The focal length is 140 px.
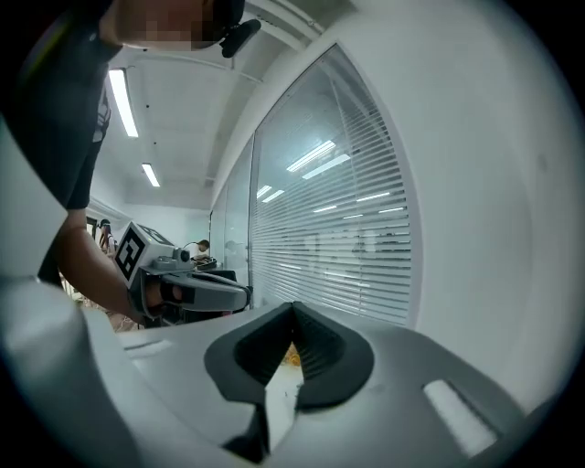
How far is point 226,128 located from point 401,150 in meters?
3.304

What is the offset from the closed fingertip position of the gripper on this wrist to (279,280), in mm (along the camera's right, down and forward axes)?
(-75, 226, 689)

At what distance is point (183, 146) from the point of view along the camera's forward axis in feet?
8.307

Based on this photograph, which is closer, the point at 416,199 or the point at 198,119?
the point at 416,199

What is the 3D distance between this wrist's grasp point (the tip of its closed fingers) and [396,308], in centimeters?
40.4

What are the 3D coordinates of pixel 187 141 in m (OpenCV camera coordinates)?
(-2.446, -2.144, 2.406)

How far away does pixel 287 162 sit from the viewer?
0.774 m

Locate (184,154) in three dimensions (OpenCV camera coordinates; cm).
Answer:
(-285.4, -205.8, 279.1)

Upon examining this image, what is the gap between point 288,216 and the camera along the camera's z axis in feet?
2.428

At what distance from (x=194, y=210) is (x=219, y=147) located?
2.655 metres

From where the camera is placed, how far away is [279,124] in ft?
2.915

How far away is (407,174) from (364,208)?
0.166m

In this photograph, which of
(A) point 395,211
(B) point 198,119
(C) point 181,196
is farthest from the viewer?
(C) point 181,196

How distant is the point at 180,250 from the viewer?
17.3 centimetres

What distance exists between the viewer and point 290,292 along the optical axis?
0.711 meters

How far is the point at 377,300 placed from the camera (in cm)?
36.6

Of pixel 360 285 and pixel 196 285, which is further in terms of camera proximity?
pixel 360 285

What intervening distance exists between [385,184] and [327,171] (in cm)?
24.9

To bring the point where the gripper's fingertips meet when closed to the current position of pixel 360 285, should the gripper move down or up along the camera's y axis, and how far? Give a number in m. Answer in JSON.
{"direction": "down", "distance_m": 0.120}

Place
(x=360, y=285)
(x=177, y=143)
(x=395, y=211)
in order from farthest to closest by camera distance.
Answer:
(x=177, y=143)
(x=360, y=285)
(x=395, y=211)

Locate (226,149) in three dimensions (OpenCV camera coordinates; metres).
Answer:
(-1.559, -1.959, 2.764)

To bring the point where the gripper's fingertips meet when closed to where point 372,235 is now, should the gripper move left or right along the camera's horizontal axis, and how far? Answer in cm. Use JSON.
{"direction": "right", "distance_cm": 25.3}

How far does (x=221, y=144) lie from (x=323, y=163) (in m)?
3.392

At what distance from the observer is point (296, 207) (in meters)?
0.689

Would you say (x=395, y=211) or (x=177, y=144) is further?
(x=177, y=144)

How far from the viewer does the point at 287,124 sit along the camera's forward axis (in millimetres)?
801

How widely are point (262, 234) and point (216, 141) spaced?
3105mm
